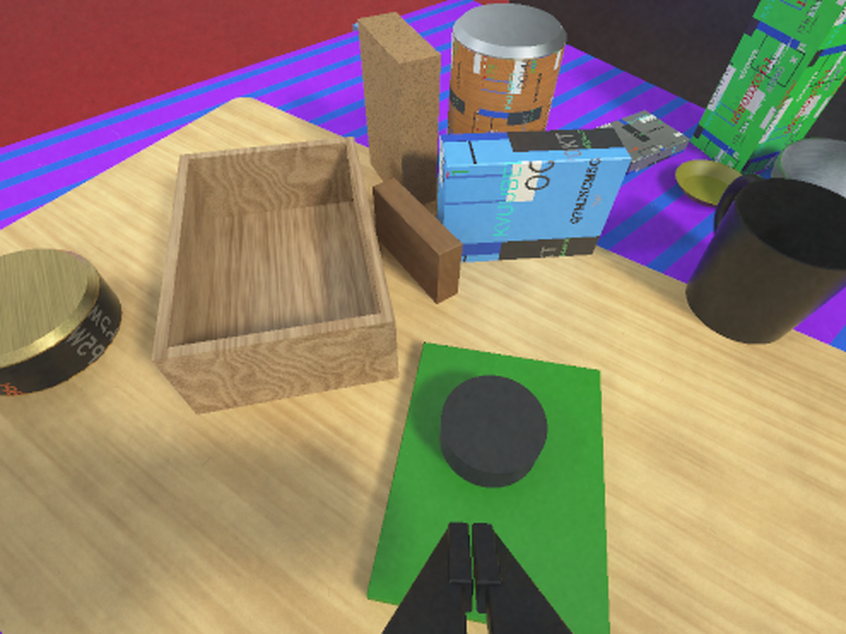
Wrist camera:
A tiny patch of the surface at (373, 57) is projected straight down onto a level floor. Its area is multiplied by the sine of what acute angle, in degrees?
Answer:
0
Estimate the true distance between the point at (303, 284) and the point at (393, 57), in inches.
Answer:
6
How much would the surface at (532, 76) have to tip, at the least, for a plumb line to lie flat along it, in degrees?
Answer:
0
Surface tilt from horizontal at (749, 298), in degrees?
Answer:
86
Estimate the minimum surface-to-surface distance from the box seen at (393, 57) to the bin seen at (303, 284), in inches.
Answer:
1
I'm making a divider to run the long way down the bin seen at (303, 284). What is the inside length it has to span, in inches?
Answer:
6
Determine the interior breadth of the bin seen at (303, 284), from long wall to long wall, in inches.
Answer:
4
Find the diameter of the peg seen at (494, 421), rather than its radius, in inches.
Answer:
2
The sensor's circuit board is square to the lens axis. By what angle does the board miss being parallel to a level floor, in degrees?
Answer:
37
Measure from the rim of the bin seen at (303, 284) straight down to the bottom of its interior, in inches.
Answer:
2
